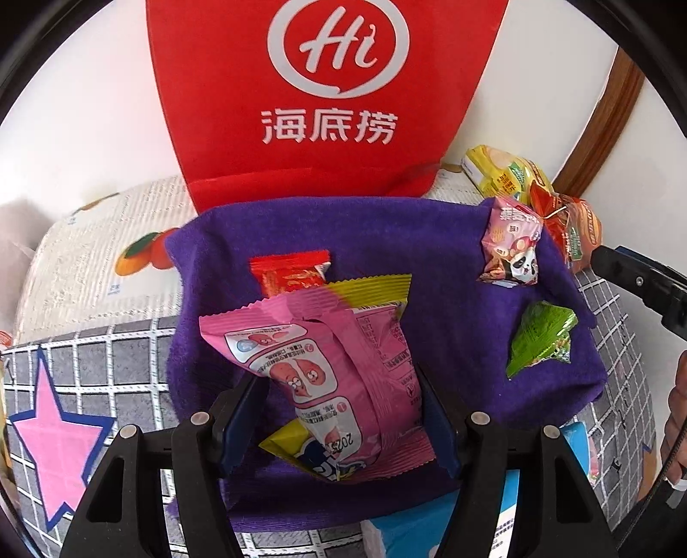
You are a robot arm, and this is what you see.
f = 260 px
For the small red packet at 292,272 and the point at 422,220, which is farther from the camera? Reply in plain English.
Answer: Of the small red packet at 292,272 and the point at 422,220, the camera is farther from the point at 422,220.
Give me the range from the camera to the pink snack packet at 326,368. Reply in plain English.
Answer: The pink snack packet at 326,368 sits 9.3 cm from the camera.
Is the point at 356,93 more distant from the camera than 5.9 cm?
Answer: yep
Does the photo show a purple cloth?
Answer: yep
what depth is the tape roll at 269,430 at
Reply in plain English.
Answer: I'd need a view that shows the tape roll, and this one doesn't.
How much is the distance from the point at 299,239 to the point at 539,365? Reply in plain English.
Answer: The straight-line distance between the point at 299,239 and the point at 539,365 is 23.3 cm.
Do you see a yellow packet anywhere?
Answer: yep
